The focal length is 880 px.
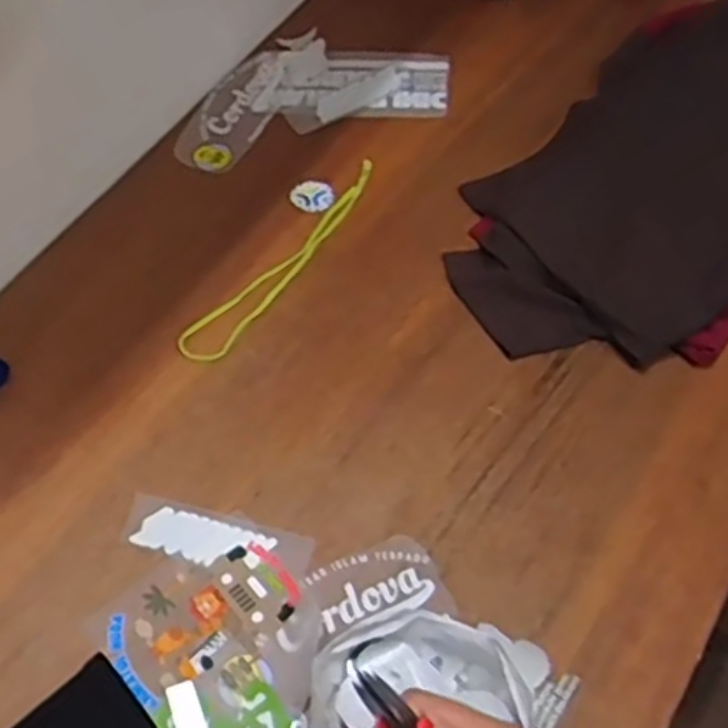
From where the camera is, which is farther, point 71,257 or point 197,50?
point 197,50

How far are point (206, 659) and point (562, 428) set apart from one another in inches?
17.78

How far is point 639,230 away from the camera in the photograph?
3.680 ft

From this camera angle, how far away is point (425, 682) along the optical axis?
2.595ft

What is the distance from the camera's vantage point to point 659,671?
816 millimetres

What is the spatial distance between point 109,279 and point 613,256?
0.631 metres

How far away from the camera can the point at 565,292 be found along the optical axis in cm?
104.9

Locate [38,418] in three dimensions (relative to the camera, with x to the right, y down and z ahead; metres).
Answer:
(-0.371, 0.063, 0.993)

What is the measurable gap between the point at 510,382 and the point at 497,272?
147mm

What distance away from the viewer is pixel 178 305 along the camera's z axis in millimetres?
1095

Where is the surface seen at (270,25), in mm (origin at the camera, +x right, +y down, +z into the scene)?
(-140, -501, 1372)

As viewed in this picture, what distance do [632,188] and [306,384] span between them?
0.479 meters

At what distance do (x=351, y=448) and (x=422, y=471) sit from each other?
85 mm

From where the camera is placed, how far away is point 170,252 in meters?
1.131

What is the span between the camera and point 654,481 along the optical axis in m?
0.938

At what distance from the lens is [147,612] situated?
85.0 centimetres

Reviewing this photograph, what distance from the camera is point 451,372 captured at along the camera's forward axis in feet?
3.325

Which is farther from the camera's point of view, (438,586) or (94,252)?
(94,252)

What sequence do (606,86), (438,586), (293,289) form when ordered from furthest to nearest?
(606,86) > (293,289) > (438,586)

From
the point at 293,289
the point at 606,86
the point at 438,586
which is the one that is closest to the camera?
the point at 438,586

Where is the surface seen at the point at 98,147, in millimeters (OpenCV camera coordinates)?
(-354, -286, 1203)

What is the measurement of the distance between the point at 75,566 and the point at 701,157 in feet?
2.882

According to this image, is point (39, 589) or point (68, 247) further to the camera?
point (68, 247)
